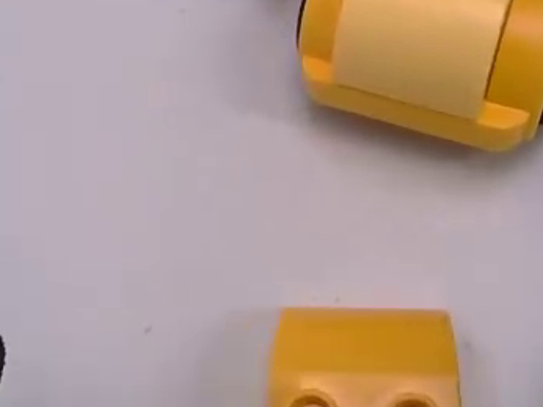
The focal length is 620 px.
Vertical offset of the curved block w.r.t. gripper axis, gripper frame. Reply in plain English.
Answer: 1.1cm down relative to the gripper axis.
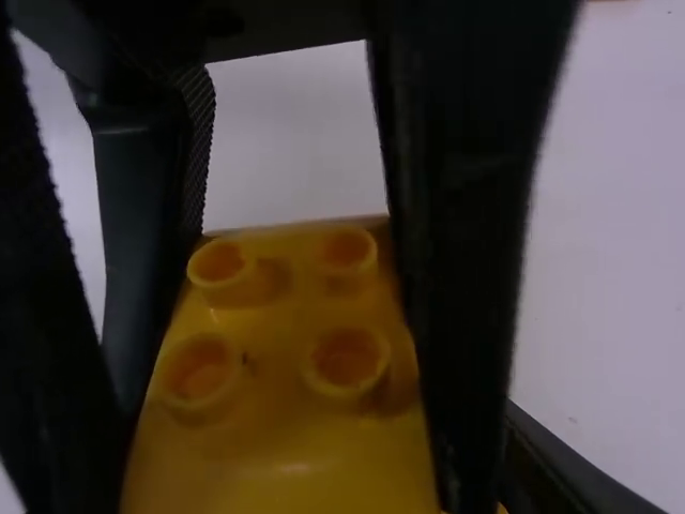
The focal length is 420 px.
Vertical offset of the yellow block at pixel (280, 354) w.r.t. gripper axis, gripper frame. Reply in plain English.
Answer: 3.5cm up relative to the gripper axis.
